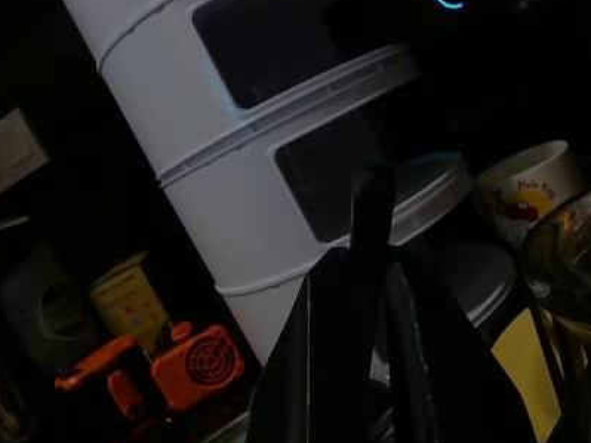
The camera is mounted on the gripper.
Which one is less deep in the scene, the surface at <553, 274> or the surface at <258, 430>?
Answer:
The surface at <258, 430>
Which one is less deep in the scene, the surface at <397, 305> or the surface at <363, 91>?
Answer:
The surface at <397, 305>
Which one is less deep in the scene, the surface at <188, 157> or the surface at <329, 274>?
Answer:
The surface at <329, 274>
Is the surface at <279, 260> at less than 200 millimeters from the camera?
Answer:
Nope
dist the surface at <329, 274> to the surface at <188, 157>? Report lengths in mm.
Answer:
~345 millimeters
I need the actual distance from the surface at <258, 430> to the surface at <363, 91>, not the on-screen one. Report lengths in mm.
Answer:
~354 millimeters
